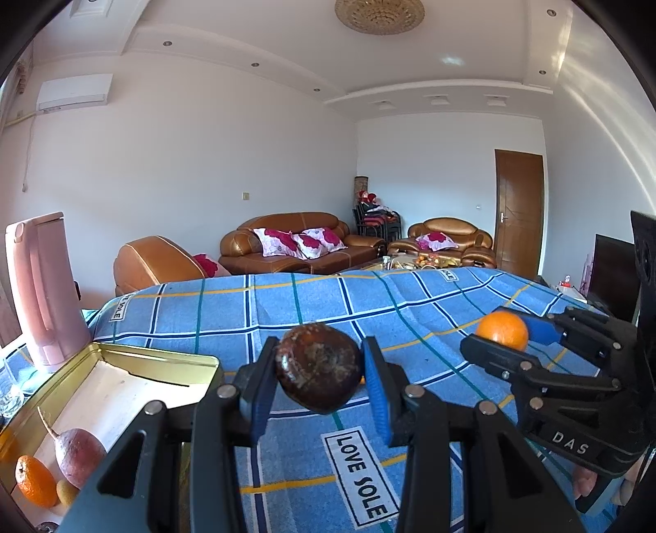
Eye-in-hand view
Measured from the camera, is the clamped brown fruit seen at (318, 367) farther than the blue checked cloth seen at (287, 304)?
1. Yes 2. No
2
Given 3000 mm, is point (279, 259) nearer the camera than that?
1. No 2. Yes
2
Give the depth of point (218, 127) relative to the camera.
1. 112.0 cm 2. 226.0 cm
2
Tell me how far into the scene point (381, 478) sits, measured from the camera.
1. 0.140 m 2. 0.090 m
1
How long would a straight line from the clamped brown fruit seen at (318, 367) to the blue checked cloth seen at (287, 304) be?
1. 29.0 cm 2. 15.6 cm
1
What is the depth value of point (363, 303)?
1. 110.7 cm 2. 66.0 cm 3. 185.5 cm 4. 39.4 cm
4
